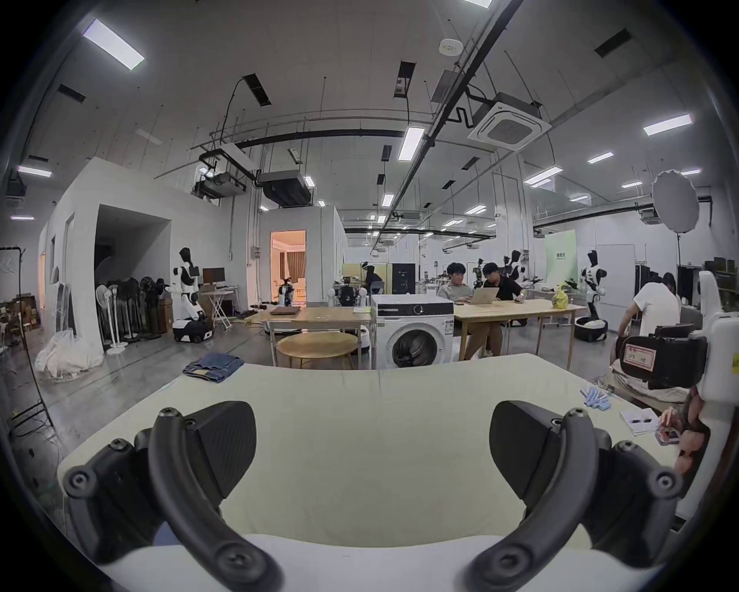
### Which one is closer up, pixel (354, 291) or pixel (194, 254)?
pixel (354, 291)

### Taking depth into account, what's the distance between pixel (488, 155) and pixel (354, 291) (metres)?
6.65 meters

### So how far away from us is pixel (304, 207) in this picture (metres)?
5.99 meters

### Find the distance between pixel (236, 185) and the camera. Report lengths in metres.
4.43 meters

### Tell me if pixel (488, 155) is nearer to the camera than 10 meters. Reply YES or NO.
YES

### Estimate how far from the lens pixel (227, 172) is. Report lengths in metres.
3.89 meters

